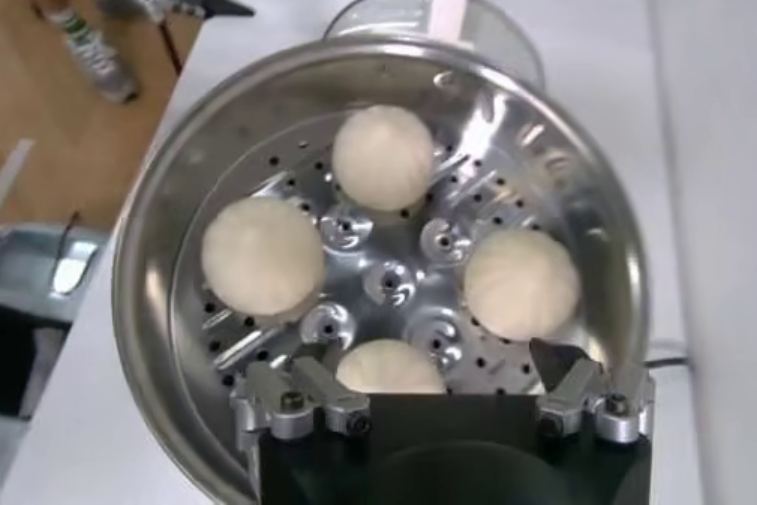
breadth of the cream-white baozi at (384, 161) (metres) = 0.07
the cream-white baozi at (384, 161) depth (metres) = 0.34
